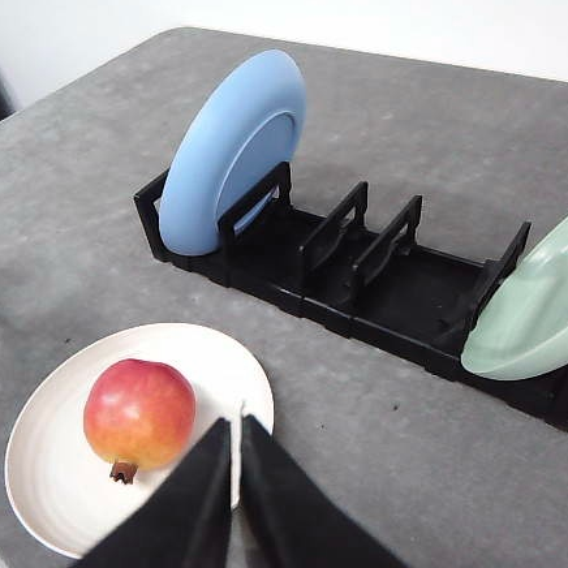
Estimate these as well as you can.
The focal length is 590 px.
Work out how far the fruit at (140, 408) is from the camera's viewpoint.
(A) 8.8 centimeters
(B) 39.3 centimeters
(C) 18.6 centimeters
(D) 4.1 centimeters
B
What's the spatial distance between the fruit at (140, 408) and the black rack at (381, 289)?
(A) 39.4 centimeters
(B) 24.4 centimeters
B
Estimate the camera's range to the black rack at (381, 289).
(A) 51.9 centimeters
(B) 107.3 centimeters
A
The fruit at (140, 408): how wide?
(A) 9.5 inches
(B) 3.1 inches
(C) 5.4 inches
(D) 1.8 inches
B
